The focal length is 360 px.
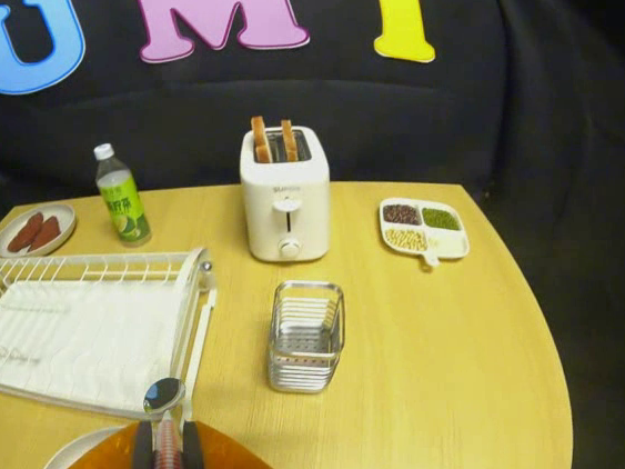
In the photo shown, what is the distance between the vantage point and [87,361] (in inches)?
14.42

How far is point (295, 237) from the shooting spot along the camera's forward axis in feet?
1.705

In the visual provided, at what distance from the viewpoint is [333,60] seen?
715 mm

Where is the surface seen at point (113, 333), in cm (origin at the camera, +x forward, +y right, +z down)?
(40.9, -25.6, 15.0)

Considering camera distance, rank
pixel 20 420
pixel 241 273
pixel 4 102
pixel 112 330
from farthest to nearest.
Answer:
pixel 4 102
pixel 241 273
pixel 112 330
pixel 20 420

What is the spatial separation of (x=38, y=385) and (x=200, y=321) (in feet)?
0.790

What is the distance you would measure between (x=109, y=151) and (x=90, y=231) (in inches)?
9.54

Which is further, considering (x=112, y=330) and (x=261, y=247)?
(x=261, y=247)

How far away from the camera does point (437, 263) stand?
542 mm

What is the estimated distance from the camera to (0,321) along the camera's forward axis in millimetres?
401

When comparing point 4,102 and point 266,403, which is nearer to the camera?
point 266,403

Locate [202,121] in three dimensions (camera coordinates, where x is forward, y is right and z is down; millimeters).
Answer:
(751, -222, -292)

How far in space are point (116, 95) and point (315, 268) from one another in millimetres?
595

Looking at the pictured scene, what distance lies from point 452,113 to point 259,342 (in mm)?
788

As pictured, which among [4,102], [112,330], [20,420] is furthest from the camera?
[4,102]

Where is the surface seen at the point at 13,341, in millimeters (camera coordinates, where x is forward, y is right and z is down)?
(374, -424, 176)

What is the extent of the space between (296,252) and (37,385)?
419mm

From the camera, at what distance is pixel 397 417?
34.1 cm

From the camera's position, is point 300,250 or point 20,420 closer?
point 20,420

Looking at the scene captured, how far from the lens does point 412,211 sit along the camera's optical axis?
0.658 metres

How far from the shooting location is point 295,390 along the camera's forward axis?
1.168ft

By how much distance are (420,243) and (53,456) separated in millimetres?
612

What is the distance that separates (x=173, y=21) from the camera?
1.937ft
